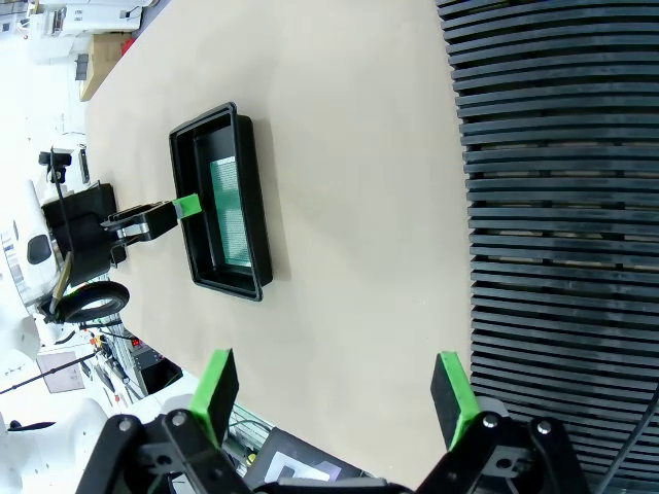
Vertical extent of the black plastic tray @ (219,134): 3.1 cm.
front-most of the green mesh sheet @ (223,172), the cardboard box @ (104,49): The green mesh sheet.
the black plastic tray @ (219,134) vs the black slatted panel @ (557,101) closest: The black slatted panel.
